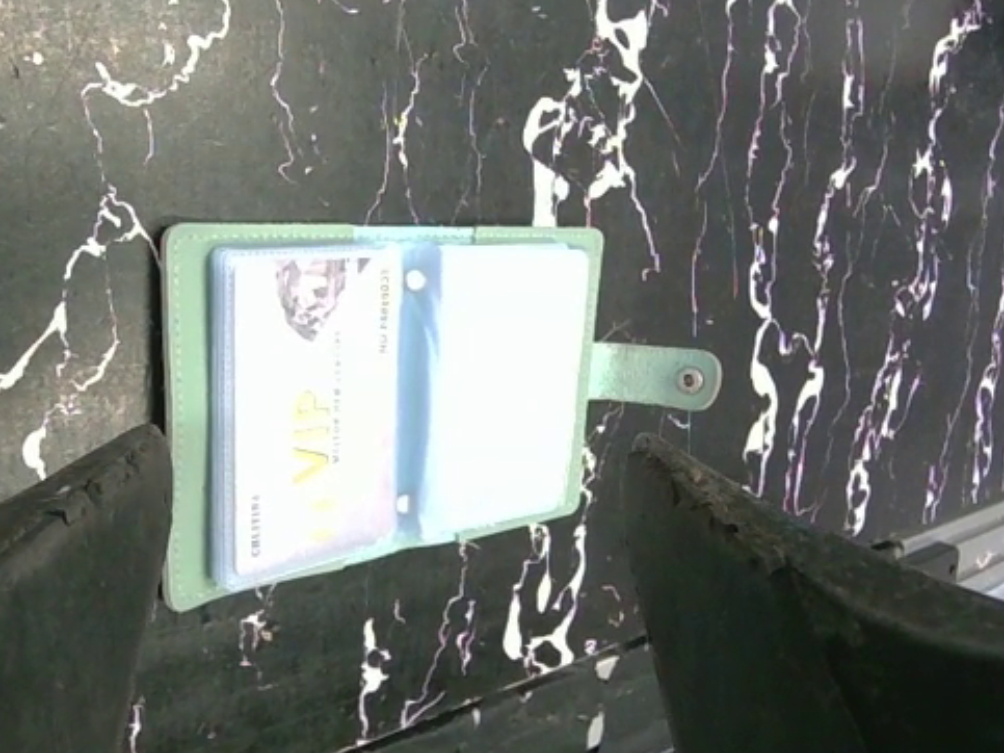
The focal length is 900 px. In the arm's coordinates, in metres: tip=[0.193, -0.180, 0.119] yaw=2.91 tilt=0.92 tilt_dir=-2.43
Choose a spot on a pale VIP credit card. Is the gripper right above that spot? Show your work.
Pale VIP credit card: at (310, 298)
Going straight down, the gripper lands at: (148, 350)
Error right in the image: about 0.042 m
Error up in the image: about 0.011 m
Image right, in the arm's axes = (cos(yaw), sin(yaw)) = (cos(2.91), sin(2.91)) = (-0.973, 0.230)
Image up, in the arm's axes = (-sin(yaw), cos(yaw)) = (-0.230, -0.973)
Move = error right * image right + error up * image up = 0.042 * (-0.973, 0.230) + 0.011 * (-0.230, -0.973) = (-0.043, -0.001) m
Goal = tip + move = (0.193, -0.180) + (-0.043, -0.001) = (0.150, -0.181) m
Length of the move = sqrt((-0.043)^2 + (-0.001)^2) = 0.043 m
Lined up (within 0.02 m)? 0.043 >= 0.02, so no
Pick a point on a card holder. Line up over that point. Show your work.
Card holder: at (366, 448)
Going straight down, the gripper lands at: (148, 350)
Error right in the image: about 0.061 m
Error up in the image: about -0.035 m
Image right, in the arm's axes = (cos(yaw), sin(yaw)) = (cos(2.91), sin(2.91)) = (-0.973, 0.230)
Image up, in the arm's axes = (-sin(yaw), cos(yaw)) = (-0.230, -0.973)
Move = error right * image right + error up * image up = 0.061 * (-0.973, 0.230) + (-0.035) * (-0.230, -0.973) = (-0.051, 0.048) m
Goal = tip + move = (0.193, -0.180) + (-0.051, 0.048) = (0.142, -0.132) m
Length of the move = sqrt((-0.051)^2 + 0.048^2) = 0.070 m
Lined up already (within 0.02 m)? 0.070 >= 0.02, so no
